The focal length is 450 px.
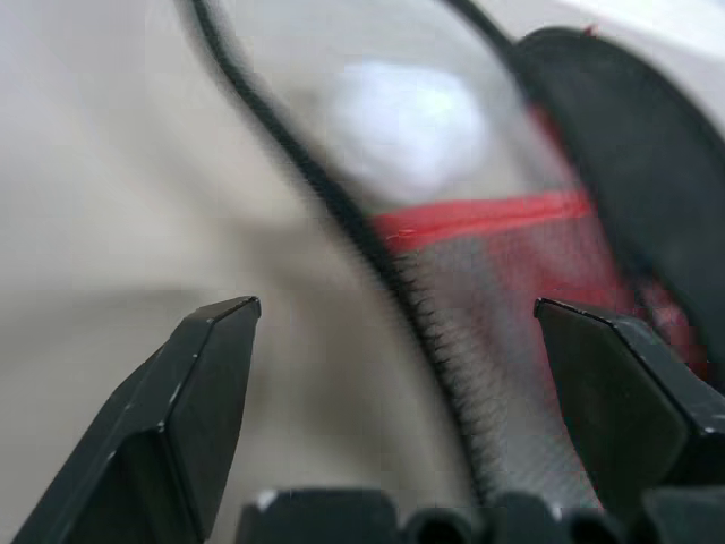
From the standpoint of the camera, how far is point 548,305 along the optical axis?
0.098 metres

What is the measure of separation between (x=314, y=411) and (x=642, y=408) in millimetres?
63

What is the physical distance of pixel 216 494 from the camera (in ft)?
0.236

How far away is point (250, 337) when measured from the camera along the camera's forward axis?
0.092 metres

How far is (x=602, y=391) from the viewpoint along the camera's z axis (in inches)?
2.85

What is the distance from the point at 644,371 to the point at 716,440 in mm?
14

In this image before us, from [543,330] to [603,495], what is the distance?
0.036 m

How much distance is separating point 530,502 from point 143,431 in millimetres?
51

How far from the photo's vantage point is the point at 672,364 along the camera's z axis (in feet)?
0.222

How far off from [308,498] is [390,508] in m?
0.010

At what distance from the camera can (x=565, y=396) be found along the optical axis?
0.084 meters

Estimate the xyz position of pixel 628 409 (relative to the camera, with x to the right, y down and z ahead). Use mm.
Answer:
(41, 21, 68)

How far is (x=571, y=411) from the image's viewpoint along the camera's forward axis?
0.269 feet

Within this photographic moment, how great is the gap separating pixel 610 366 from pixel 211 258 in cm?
9.3

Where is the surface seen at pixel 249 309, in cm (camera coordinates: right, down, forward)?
(-2.3, 0.7, 9.3)

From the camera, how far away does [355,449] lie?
9.8cm

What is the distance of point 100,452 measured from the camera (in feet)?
0.184

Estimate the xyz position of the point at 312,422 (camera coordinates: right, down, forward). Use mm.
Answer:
(-11, 33, 99)
